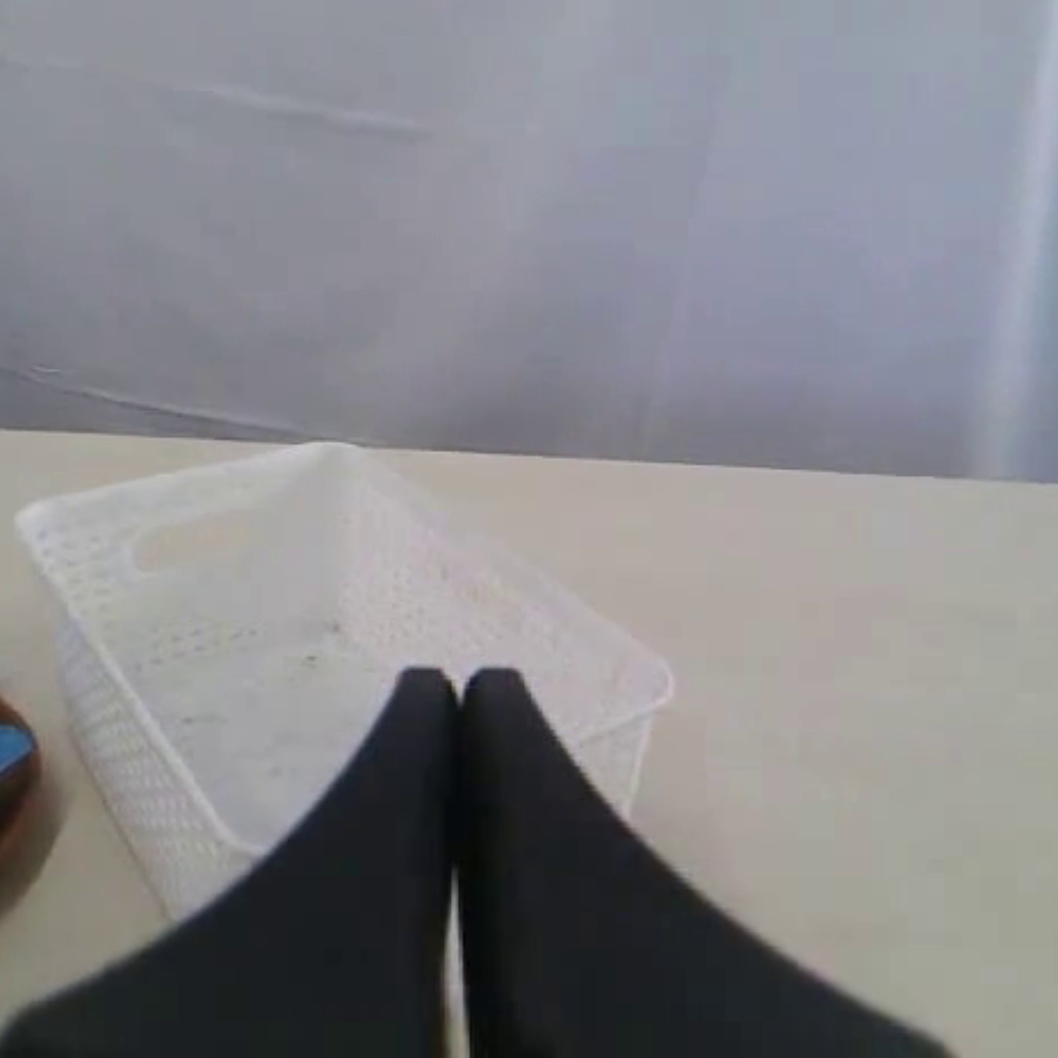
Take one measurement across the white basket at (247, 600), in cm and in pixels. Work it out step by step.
Physical size ≈ 19.3 cm
Edges: (68, 718), (572, 599)
Apparent size = √((572 - 68)² + (718 - 599)²) = 518 px
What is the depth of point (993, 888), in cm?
39.0
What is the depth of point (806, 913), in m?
0.376
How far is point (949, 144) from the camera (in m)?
0.829
